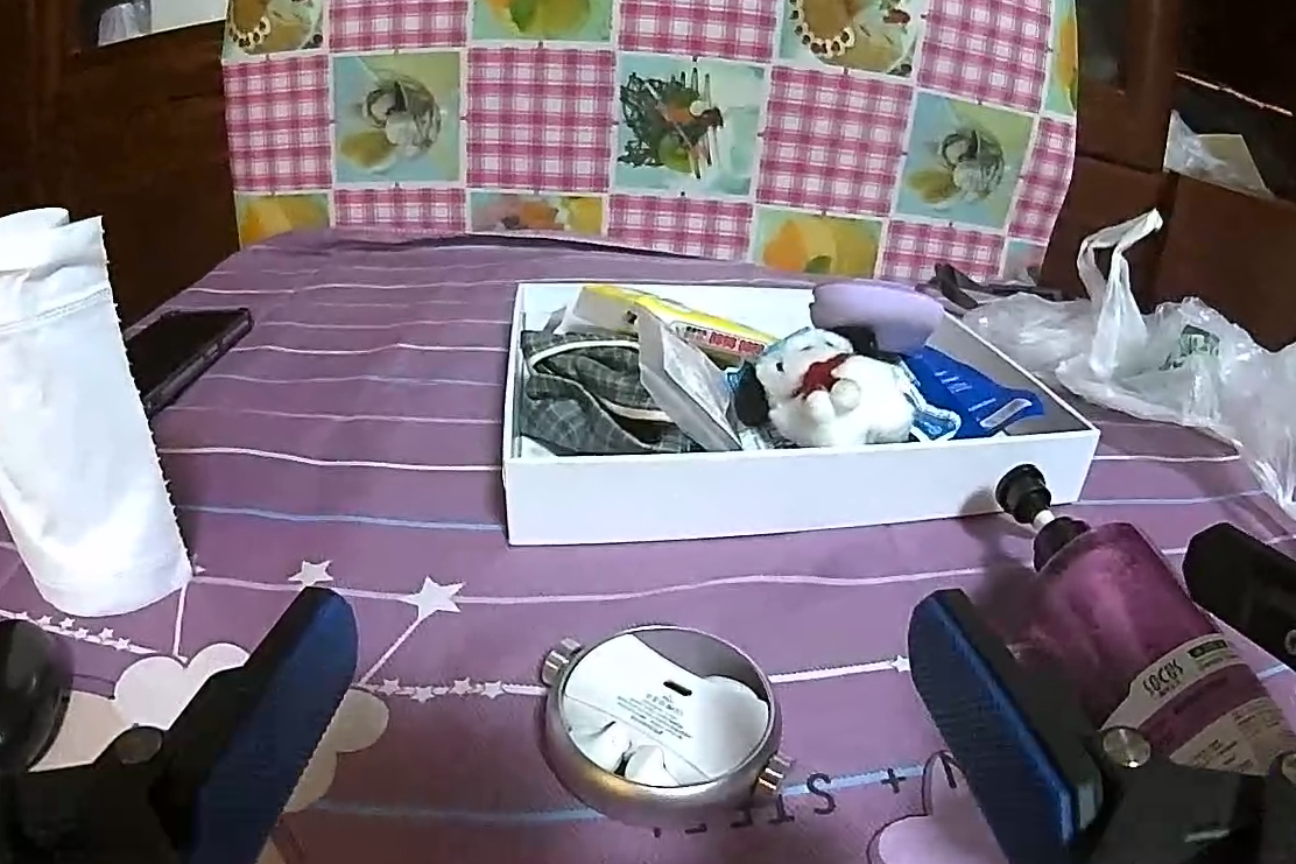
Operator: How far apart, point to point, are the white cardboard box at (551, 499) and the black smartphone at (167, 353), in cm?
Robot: 28.7 cm.
